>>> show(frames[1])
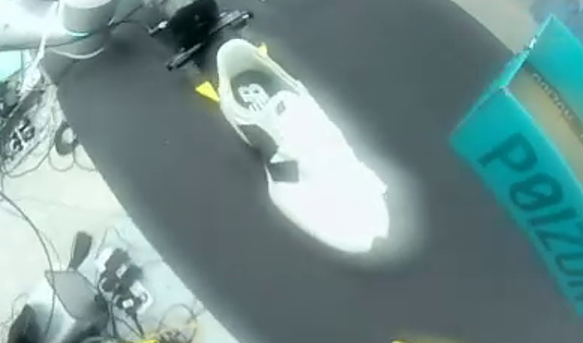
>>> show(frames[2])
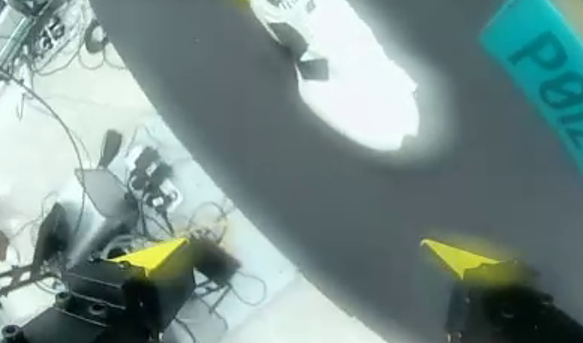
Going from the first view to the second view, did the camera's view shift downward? yes
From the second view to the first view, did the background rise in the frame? no
